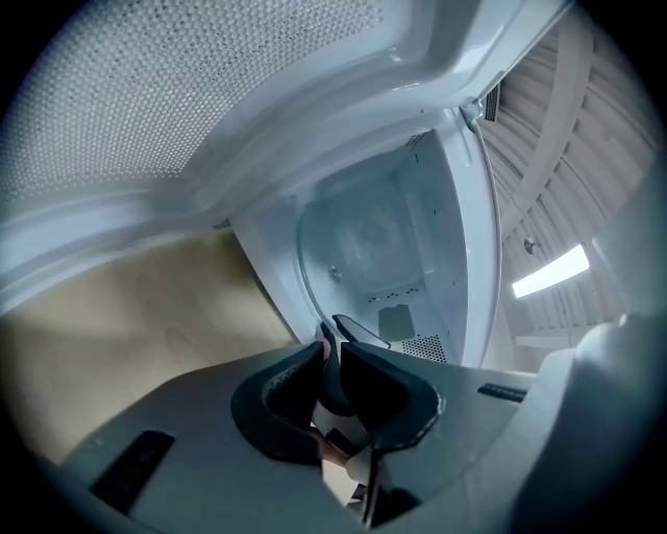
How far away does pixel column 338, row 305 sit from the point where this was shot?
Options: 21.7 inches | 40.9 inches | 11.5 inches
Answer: 11.5 inches
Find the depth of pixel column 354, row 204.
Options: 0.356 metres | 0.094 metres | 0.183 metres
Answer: 0.356 metres
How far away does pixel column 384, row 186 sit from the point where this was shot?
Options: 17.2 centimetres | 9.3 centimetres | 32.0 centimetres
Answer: 32.0 centimetres
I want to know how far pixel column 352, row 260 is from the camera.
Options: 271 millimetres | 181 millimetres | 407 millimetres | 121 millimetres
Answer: 407 millimetres
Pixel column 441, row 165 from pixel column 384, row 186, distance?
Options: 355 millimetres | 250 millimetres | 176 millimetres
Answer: 250 millimetres
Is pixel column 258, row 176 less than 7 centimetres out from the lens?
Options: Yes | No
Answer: No
